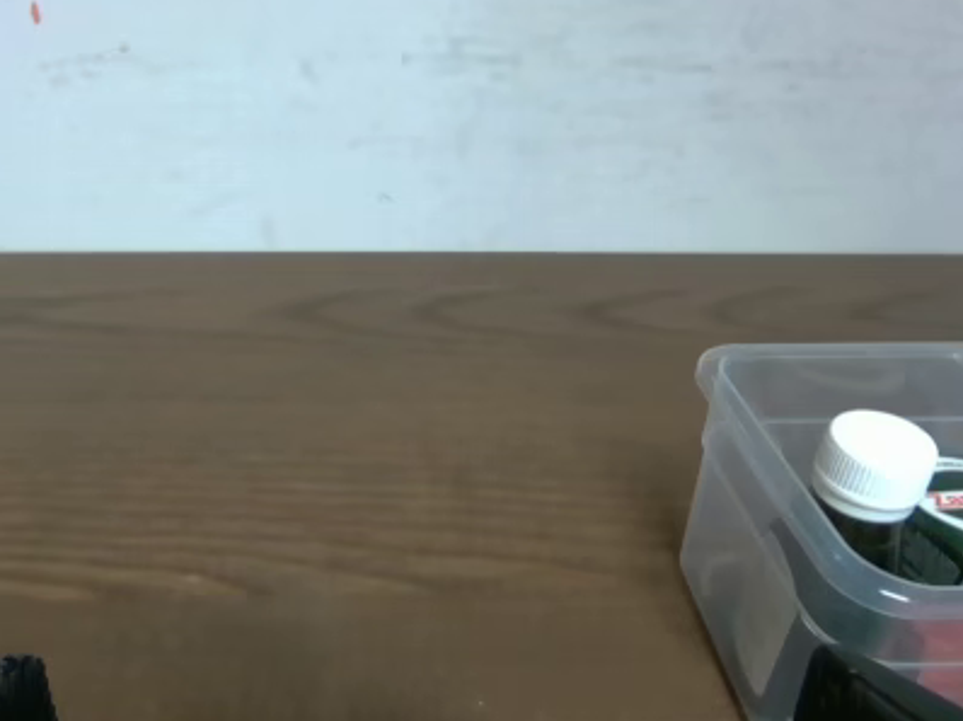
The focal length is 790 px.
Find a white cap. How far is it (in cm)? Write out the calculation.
Location: (877, 456)
Edges: (857, 516), (890, 415)
Size in pixels = √((890 - 857)² + (516 - 415)²) = 106 px
True size ≈ 3.3 cm
Depth = focal length × true size / size in pixels = 790 × 3.3 / 106 = 24.6 cm
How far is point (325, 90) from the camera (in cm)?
54.2
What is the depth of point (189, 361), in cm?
47.4
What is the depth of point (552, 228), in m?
0.61
